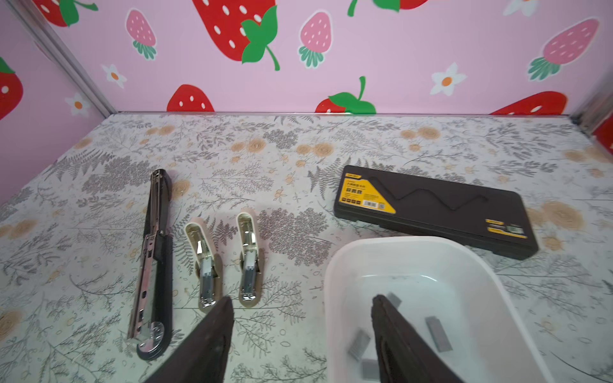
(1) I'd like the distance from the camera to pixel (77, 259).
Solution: Approximately 338 mm.
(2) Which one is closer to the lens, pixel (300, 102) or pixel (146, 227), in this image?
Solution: Pixel (146, 227).
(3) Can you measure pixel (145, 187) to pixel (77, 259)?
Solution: Approximately 143 mm.
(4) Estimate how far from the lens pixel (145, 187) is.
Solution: Approximately 424 mm.
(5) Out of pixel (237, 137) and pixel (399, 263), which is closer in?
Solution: Pixel (399, 263).
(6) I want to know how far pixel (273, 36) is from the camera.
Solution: Approximately 453 mm.
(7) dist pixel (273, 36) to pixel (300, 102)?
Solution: Approximately 146 mm.
